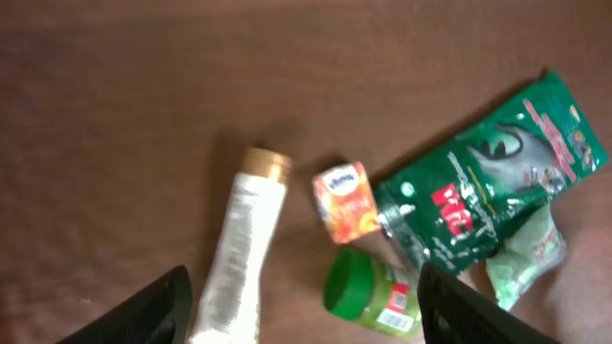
[request] Which is bigger in real life, the tan cap at (266,163) or the orange packet?
[reply] orange packet
[request] If the robot picked up the tan cap at (266,163) and carried it over to the green ribbed cap at (349,285), would it move up or down in the image?
[reply] down
[request] In camera terms, the target is the orange packet at (342,190): what left/right, up/down and forward/back move should the green ribbed cap at (349,285) make to get there? Answer in millimetres. Positive means right and up and forward.
[reply] (-2, +83, +40)
